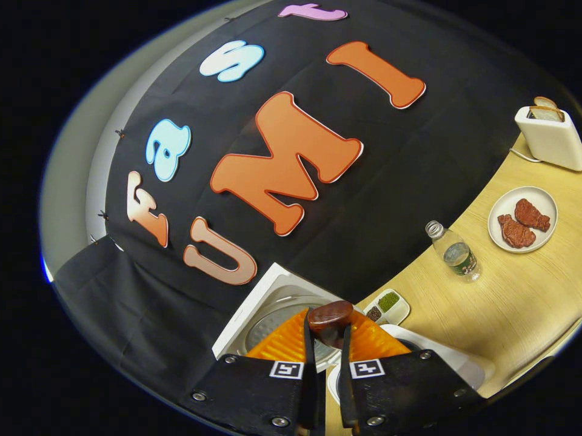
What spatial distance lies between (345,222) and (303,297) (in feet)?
1.098

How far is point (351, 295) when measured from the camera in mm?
651

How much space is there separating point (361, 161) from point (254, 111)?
33.5 cm

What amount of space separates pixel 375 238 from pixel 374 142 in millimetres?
320

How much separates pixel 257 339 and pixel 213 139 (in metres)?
0.570

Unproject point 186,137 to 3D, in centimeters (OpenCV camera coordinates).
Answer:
(-35.6, -29.4, 52.1)

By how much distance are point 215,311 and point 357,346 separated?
3.197 ft

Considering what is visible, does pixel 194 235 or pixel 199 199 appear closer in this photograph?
pixel 199 199

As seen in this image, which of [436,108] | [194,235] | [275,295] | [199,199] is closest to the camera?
[275,295]

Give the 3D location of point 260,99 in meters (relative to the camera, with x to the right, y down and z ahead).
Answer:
(-0.102, -0.371, 0.444)

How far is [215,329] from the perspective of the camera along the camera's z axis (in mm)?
728

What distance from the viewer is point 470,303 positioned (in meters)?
0.237

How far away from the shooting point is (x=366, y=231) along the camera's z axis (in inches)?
21.10

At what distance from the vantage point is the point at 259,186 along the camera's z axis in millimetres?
534

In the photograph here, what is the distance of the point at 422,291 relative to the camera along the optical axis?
403 millimetres

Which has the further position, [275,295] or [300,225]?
[300,225]

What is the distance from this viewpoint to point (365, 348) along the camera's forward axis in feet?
0.252

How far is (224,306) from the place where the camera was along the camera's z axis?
81.8cm

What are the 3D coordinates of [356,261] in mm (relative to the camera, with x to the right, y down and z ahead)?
(208, 161, 585)

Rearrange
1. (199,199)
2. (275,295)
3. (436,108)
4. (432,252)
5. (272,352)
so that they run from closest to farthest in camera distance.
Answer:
(272,352), (275,295), (436,108), (432,252), (199,199)

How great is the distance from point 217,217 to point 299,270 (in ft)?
1.102

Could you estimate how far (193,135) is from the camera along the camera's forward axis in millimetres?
514

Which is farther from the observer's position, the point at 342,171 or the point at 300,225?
the point at 300,225
